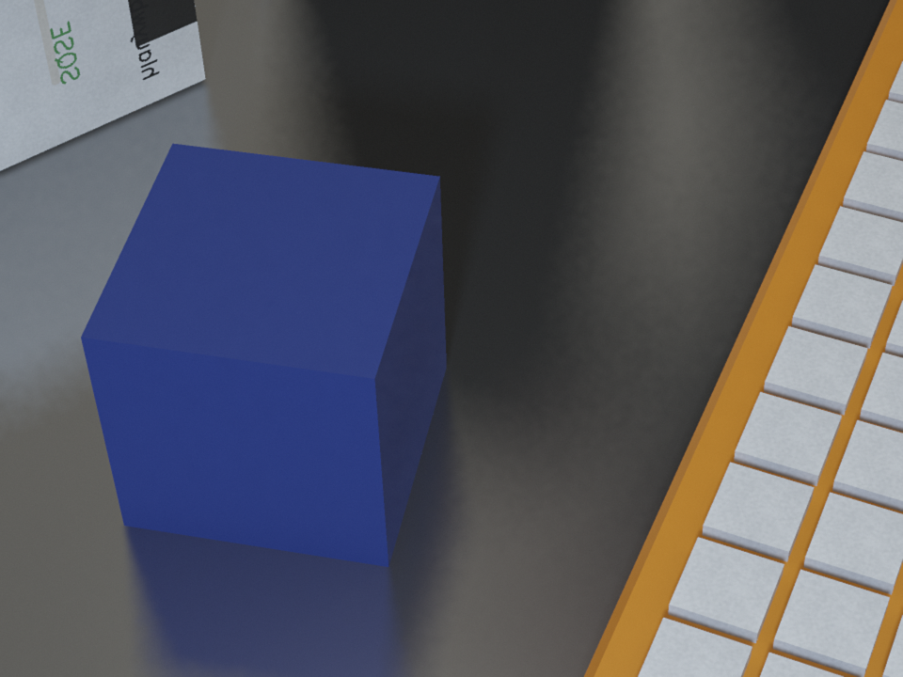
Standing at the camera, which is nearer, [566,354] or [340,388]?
[340,388]

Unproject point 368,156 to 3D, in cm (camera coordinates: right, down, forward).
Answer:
(-1.9, -4.2, 44.8)

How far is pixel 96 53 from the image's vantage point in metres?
0.443

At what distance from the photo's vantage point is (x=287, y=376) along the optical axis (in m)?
0.332

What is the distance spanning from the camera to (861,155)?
1.390 ft

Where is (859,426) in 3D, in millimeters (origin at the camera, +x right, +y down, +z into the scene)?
(77, 17, 365)

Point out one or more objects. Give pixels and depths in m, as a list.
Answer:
- block (273, 352): 0.333 m

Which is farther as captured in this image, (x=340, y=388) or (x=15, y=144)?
(x=15, y=144)

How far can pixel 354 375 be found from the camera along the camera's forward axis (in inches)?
12.94

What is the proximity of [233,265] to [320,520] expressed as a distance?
5.1 cm

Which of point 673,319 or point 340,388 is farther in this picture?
point 673,319

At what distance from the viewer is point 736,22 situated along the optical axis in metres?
0.480

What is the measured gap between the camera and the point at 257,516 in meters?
0.363

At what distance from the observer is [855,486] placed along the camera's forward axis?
1.166 feet

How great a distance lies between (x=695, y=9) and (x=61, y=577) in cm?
22.0

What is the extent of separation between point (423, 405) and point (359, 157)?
0.089 m

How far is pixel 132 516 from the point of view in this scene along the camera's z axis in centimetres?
37.2

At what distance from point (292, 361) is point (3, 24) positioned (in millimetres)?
136
